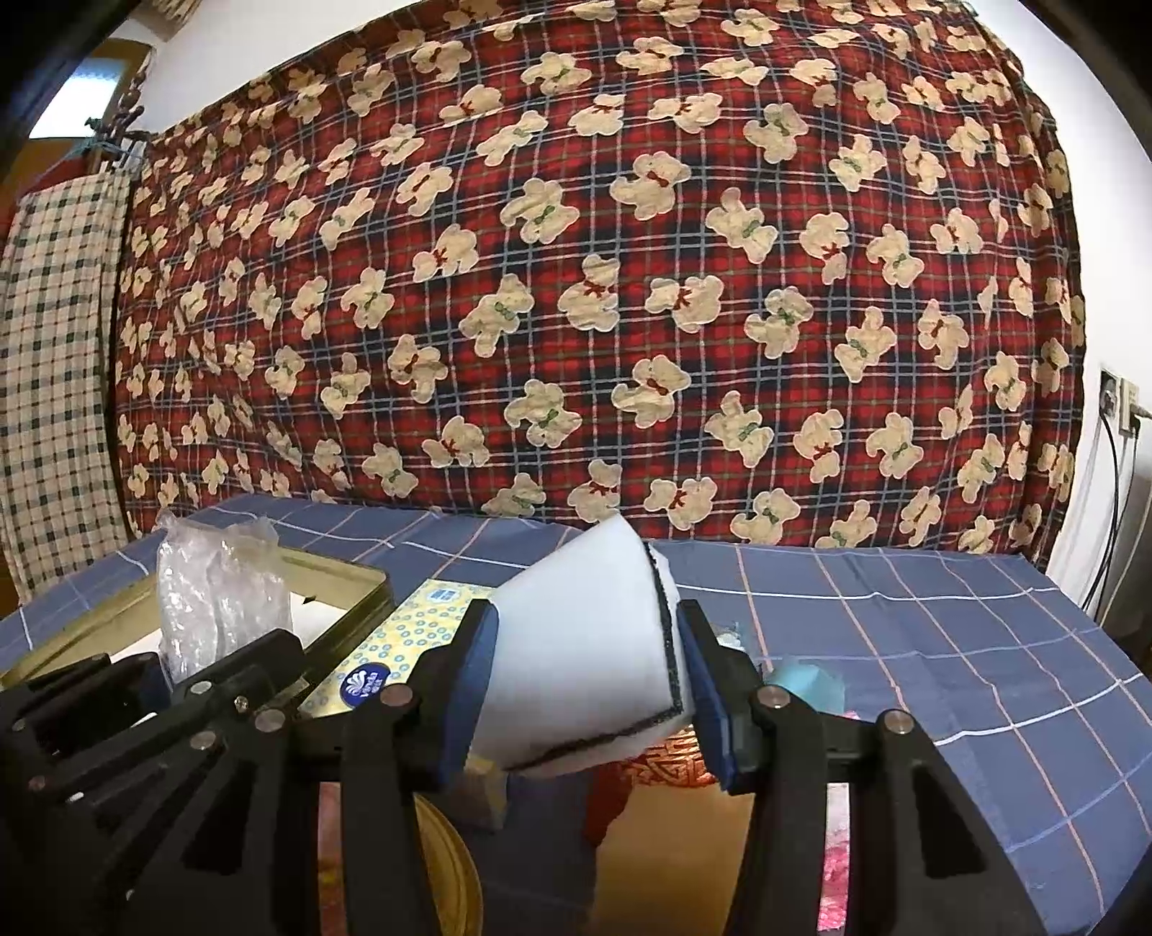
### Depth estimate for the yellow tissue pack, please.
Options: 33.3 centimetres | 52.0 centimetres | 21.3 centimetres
21.3 centimetres

